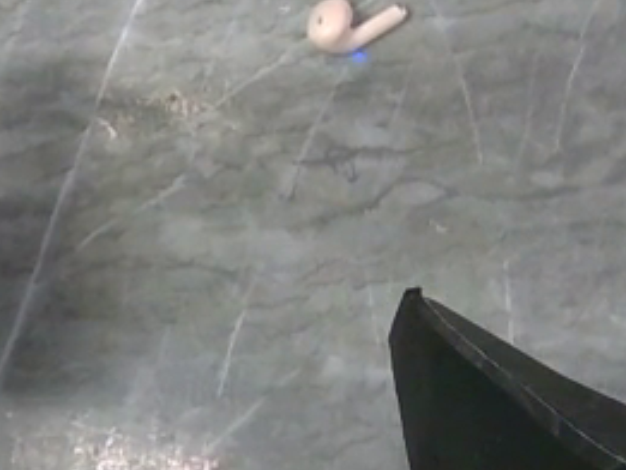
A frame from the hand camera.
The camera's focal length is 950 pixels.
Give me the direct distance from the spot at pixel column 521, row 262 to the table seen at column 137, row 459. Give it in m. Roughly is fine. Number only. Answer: 0.14
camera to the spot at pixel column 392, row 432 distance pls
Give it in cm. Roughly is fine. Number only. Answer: 32
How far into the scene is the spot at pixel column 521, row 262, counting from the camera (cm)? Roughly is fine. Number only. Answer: 31
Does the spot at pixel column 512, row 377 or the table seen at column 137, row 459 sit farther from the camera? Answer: table seen at column 137, row 459
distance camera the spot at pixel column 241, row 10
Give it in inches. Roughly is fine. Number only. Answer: 13
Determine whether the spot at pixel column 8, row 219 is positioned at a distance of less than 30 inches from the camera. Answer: yep
